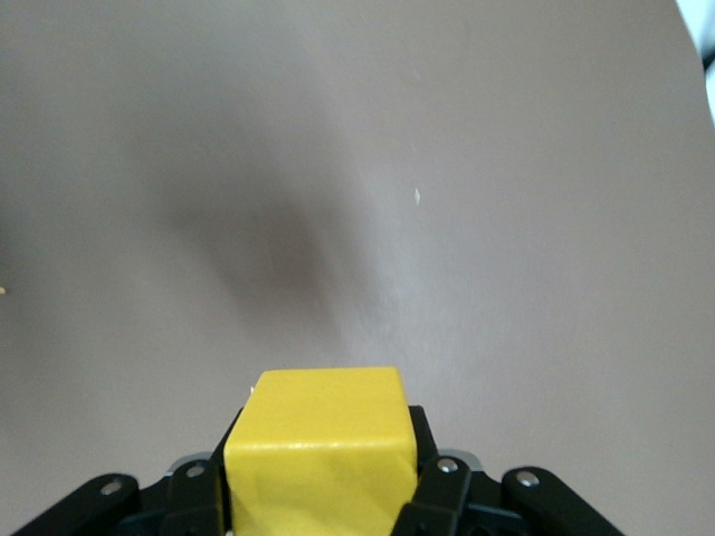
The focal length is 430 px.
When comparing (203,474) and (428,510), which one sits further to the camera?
(203,474)

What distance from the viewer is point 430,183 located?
28.5 cm

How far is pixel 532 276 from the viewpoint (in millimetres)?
295

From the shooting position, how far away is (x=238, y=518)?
11.2cm

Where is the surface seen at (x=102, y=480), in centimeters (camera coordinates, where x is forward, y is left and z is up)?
(10.6, 6.4, -5.2)

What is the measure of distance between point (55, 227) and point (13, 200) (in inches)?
1.15

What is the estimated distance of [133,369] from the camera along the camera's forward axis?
284mm

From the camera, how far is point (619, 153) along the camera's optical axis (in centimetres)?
29.0

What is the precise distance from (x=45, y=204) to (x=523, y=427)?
0.351 meters

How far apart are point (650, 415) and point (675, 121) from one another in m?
0.207

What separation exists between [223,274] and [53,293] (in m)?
0.110

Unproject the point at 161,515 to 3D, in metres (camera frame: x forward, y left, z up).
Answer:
(0.102, 0.047, -0.059)

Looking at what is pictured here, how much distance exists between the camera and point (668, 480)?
314 millimetres

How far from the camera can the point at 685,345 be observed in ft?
1.002

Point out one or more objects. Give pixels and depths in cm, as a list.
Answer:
- block (320, 451): 11.0 cm

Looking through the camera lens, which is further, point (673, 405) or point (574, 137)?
point (673, 405)

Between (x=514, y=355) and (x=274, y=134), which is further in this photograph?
(x=514, y=355)

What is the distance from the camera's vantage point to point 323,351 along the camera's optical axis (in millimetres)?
291
